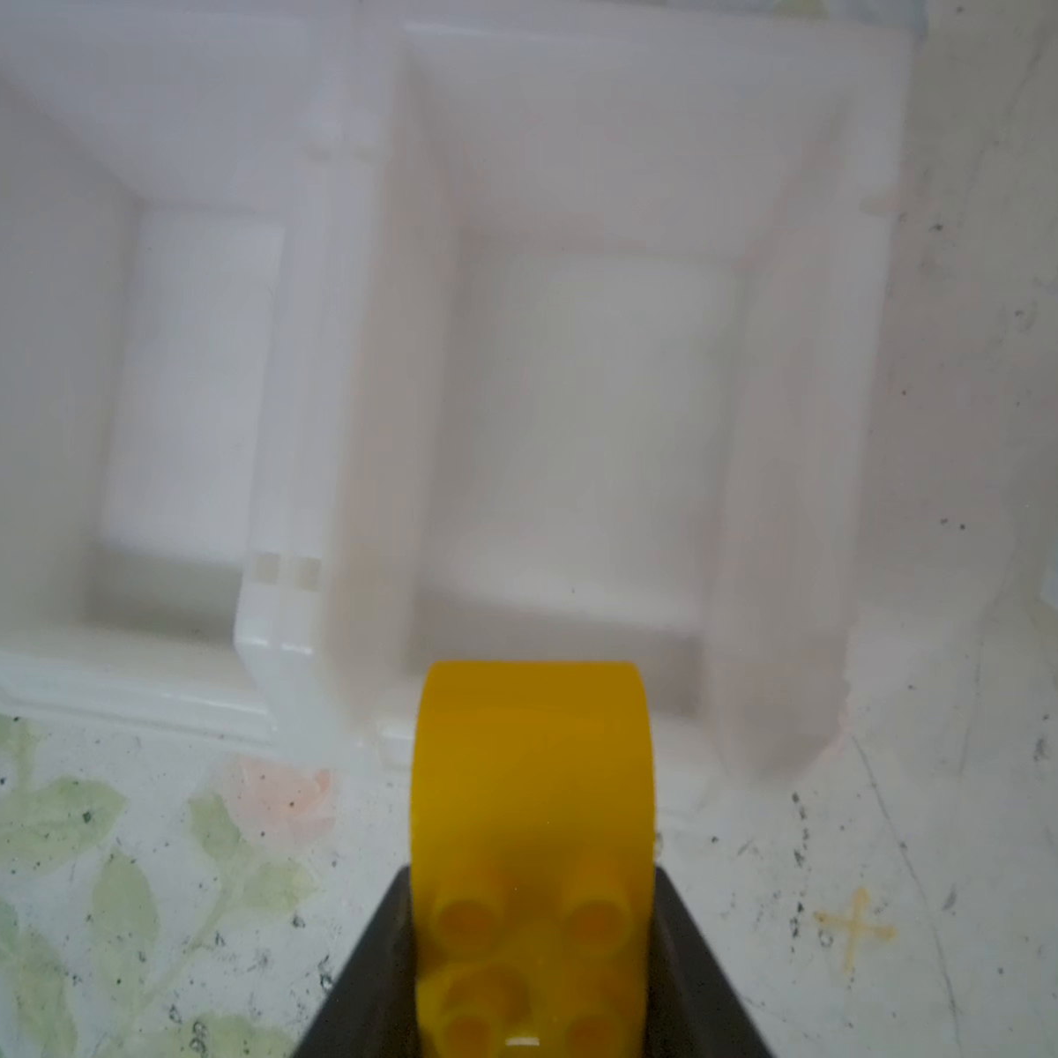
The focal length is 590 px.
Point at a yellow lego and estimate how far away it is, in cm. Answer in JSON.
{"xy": [530, 750], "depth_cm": 7.5}
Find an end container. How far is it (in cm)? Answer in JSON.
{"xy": [617, 138], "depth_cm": 15.2}
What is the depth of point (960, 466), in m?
0.196
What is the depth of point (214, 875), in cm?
21.2
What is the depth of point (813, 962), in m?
0.196
